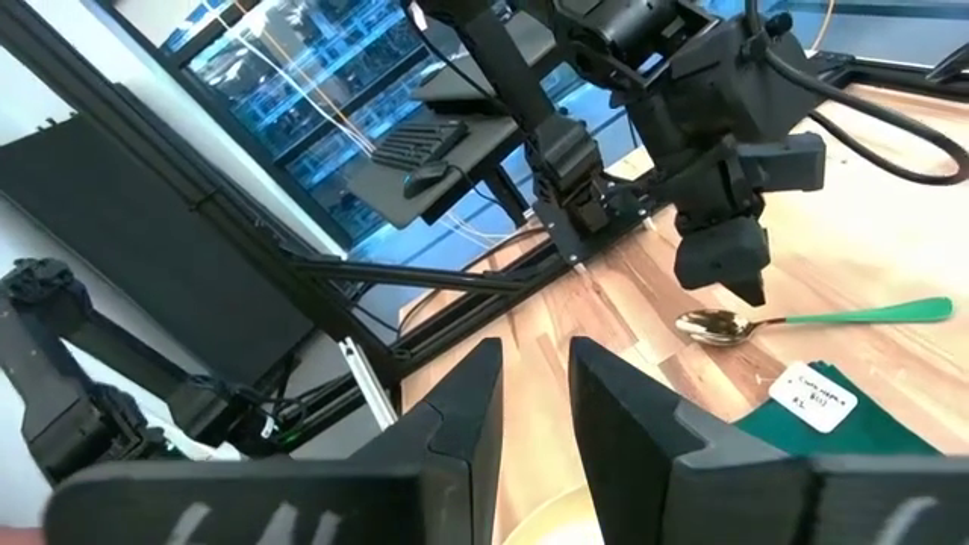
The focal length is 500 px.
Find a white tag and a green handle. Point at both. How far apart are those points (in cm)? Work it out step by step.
White tag: pixel (809, 394), depth ≈ 37.5 cm
Green handle: pixel (930, 309), depth ≈ 38.3 cm
Difference in the image plane ≈ 11.9 cm
Depth difference = 38.3 − 37.5 = 0.8 cm
Straight-line distance = √(difference in the image plane² + depth difference²) = √(11.9² + 0.8²) = 11.9 cm
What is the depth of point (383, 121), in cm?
356.0
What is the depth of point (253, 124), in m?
3.46
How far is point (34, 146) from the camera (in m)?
2.49
